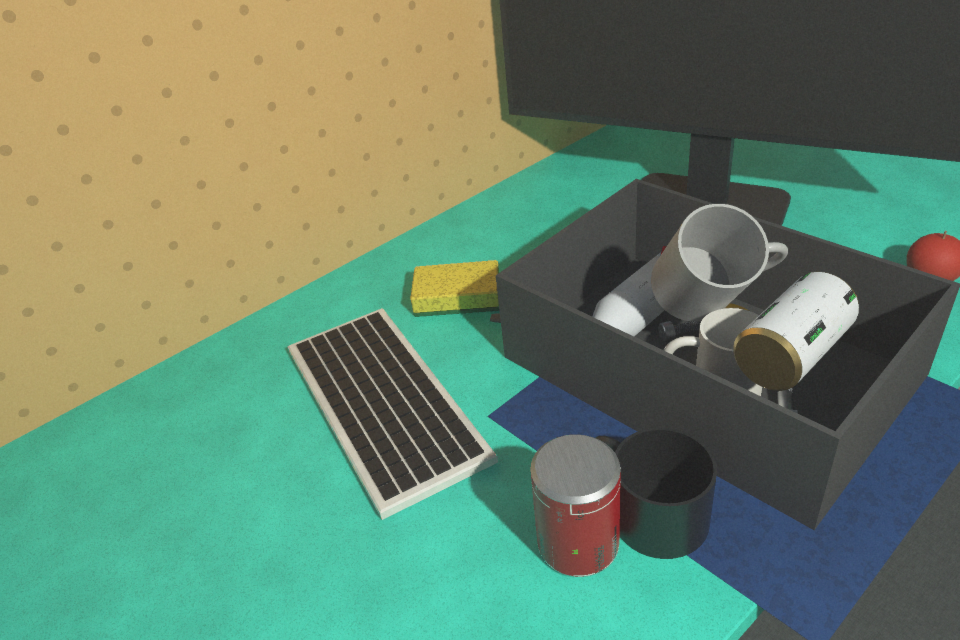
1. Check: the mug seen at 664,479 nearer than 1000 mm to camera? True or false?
true
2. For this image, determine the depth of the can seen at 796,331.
675 mm
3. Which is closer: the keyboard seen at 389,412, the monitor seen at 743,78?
the keyboard
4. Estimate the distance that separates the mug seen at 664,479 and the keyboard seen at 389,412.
298 mm
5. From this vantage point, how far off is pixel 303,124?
966 mm
